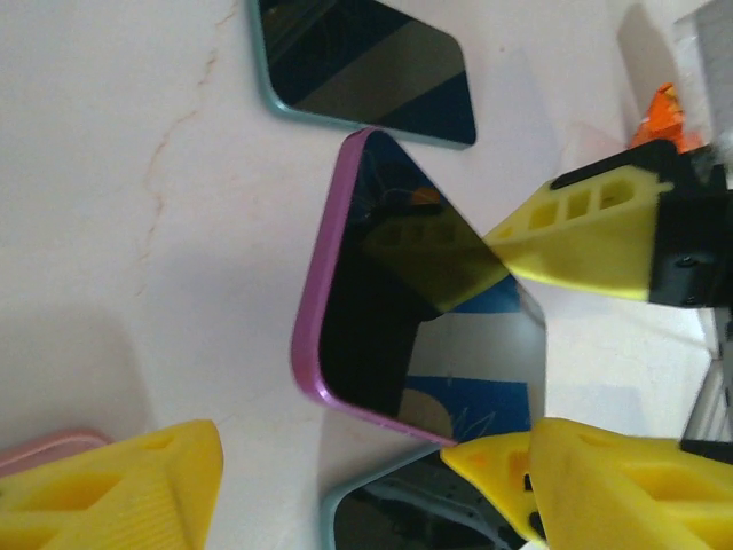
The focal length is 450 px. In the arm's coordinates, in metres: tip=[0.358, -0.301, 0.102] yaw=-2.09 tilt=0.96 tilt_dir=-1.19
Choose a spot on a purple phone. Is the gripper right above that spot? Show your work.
Purple phone: at (418, 337)
Spot straight below the gripper: (215, 422)
Offset right in the picture: about 0.021 m
Offset up in the picture: about 0.024 m
Picture right, in the arm's axes = (cos(yaw), sin(yaw)) = (cos(-2.09), sin(-2.09)) = (-0.496, -0.868)
Picture up, in the arm's axes = (-sin(yaw), cos(yaw)) = (0.868, -0.496)
Move = offset right * picture right + offset up * picture up = 0.021 * (-0.496, -0.868) + 0.024 * (0.868, -0.496) = (0.010, -0.030) m
Target = tip + move = (0.358, -0.301) + (0.010, -0.030) = (0.368, -0.331) m
Distance to move = sqrt(0.010^2 + (-0.030)^2) = 0.032 m
Lined up (within 0.02 m)? 0.032 >= 0.02, so no
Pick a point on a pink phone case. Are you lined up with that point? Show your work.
Pink phone case: at (309, 321)
Spot straight below the gripper: (215, 422)
Offset right in the picture: about -0.016 m, ignoring height (the point only appears right of the landing spot because of the viewpoint)
Offset up in the picture: about 0.024 m
Picture right, in the arm's axes = (cos(yaw), sin(yaw)) = (cos(-2.09), sin(-2.09)) = (-0.496, -0.868)
Picture up, in the arm's axes = (-sin(yaw), cos(yaw)) = (0.868, -0.496)
Move = offset right * picture right + offset up * picture up = -0.016 * (-0.496, -0.868) + 0.024 * (0.868, -0.496) = (0.029, 0.002) m
Target = tip + move = (0.358, -0.301) + (0.029, 0.002) = (0.387, -0.299) m
Distance to move = sqrt(0.029^2 + 0.002^2) = 0.029 m
Lined up (within 0.02 m)? 0.029 >= 0.02, so no
